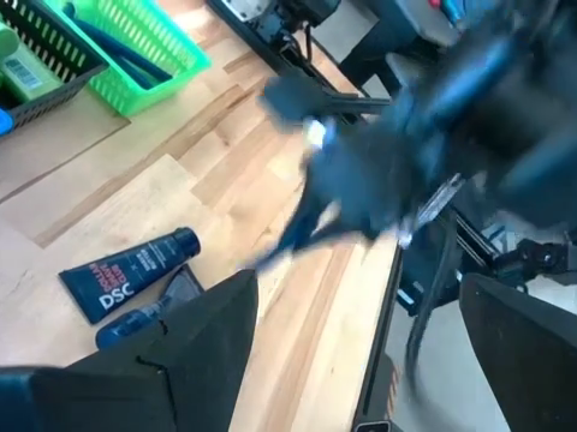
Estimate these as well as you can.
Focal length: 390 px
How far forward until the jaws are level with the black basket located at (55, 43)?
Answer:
270 mm
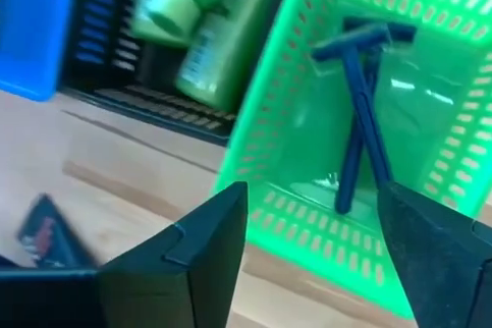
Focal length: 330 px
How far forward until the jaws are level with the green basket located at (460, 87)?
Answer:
92 mm
